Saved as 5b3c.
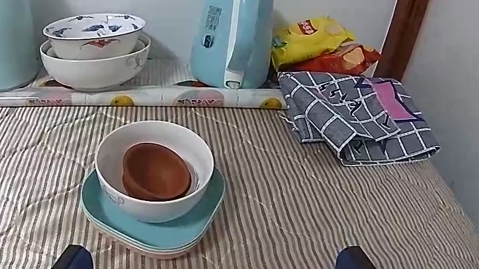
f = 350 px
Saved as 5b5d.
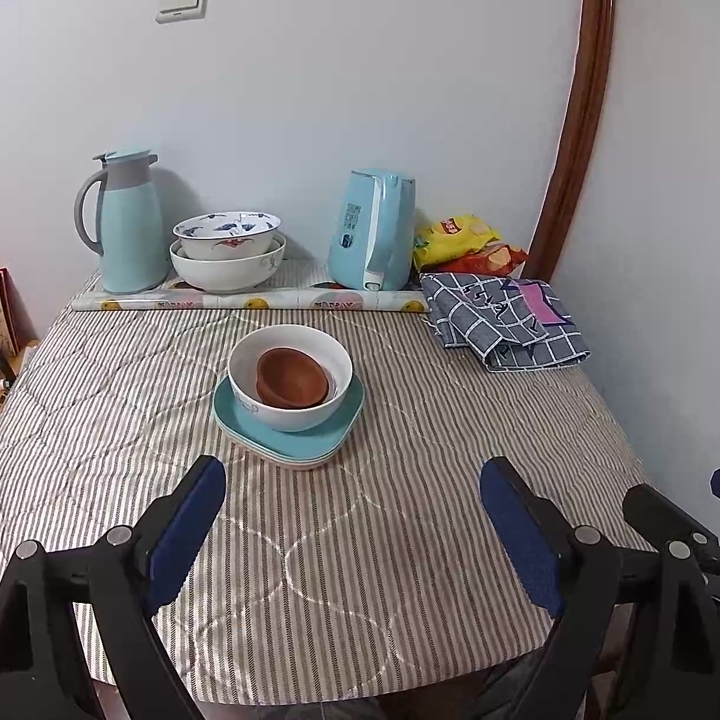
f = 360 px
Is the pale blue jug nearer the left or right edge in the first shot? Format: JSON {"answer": "left"}
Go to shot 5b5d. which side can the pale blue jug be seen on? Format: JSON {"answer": "left"}
